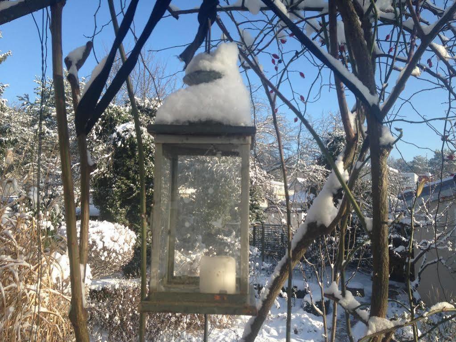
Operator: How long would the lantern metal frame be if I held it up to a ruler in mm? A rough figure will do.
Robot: Best guess, 359 mm.
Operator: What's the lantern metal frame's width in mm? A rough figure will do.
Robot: I'd put it at 185 mm.
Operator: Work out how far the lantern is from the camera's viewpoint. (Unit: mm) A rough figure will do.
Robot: 952 mm.
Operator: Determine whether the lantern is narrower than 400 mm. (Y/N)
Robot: Y
